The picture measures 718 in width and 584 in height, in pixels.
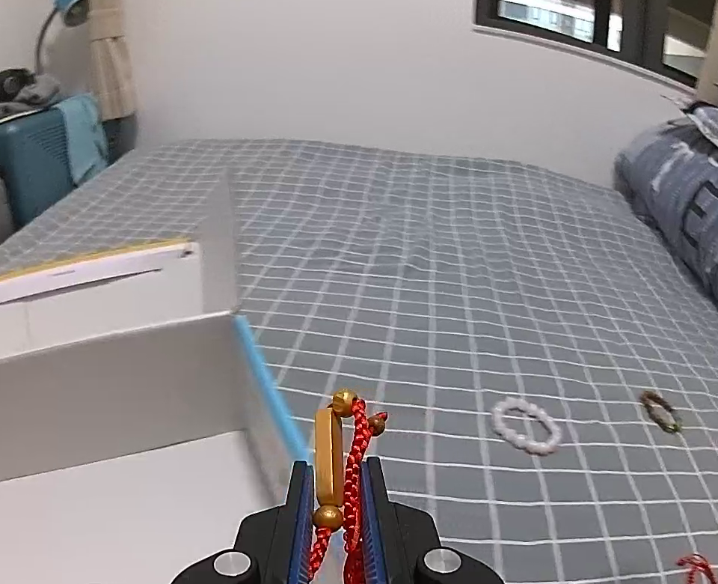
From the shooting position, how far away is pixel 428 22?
106.0 centimetres

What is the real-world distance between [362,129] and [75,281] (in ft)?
3.02

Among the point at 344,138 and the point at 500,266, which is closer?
the point at 500,266

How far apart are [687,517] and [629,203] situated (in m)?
1.03

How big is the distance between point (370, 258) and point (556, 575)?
55.6cm

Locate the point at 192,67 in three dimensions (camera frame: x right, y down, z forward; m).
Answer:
(-0.459, -0.663, 1.154)

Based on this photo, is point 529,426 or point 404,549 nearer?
point 404,549

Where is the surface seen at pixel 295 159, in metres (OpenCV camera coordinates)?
(-0.155, -0.339, 1.126)

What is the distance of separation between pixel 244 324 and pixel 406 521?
245mm

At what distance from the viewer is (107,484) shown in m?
0.30

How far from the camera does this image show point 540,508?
32.2 cm

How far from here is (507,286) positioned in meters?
0.70

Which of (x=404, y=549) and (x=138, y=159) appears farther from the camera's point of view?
(x=138, y=159)

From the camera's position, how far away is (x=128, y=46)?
3.659 feet

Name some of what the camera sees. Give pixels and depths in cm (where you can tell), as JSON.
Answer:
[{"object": "gold bar", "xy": [338, 468]}, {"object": "open white box", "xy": [69, 475], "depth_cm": 30.0}]

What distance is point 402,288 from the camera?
2.158 ft

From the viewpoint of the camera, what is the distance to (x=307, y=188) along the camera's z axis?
3.310ft

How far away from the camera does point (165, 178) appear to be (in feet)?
3.37
